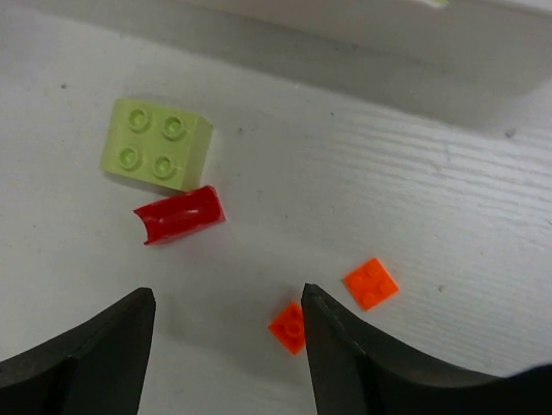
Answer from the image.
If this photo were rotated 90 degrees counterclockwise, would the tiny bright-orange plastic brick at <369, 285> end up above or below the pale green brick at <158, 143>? Above
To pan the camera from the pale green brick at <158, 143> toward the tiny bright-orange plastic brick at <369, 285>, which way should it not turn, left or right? Left
